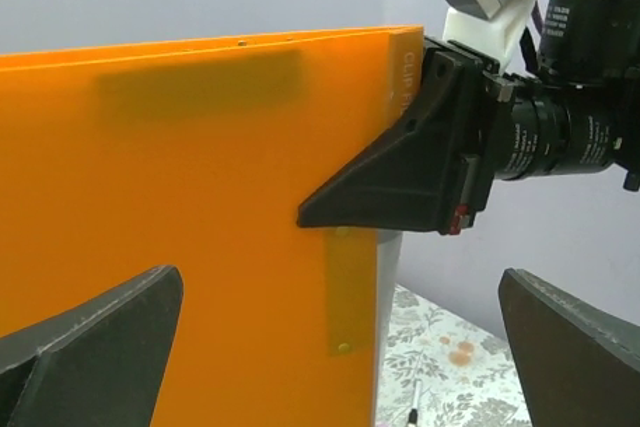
What left-right shift would put the TCP in line with the orange folder?
Left 121 millimetres

How far from the camera would you say the orange folder is?
~244 millimetres

